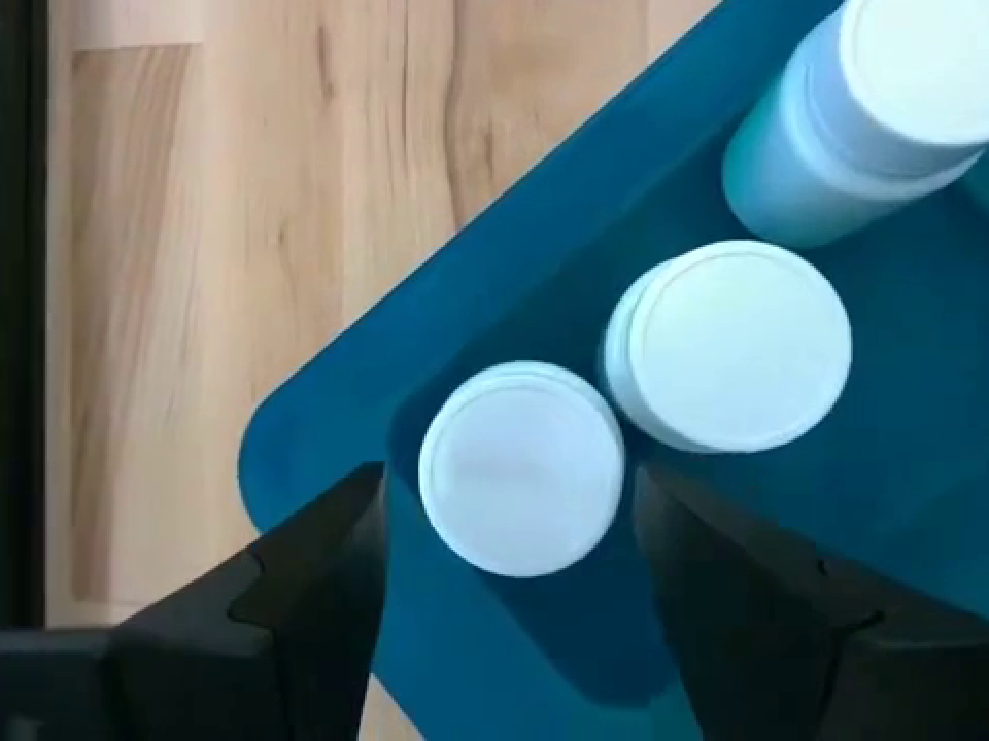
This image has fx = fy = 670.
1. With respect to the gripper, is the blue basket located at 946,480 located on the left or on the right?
right
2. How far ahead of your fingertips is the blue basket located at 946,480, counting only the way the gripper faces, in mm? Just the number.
57
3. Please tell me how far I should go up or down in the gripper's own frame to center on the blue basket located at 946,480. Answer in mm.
down 29
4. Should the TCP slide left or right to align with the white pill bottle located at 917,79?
right
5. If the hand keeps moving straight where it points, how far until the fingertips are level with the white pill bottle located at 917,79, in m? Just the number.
0.021
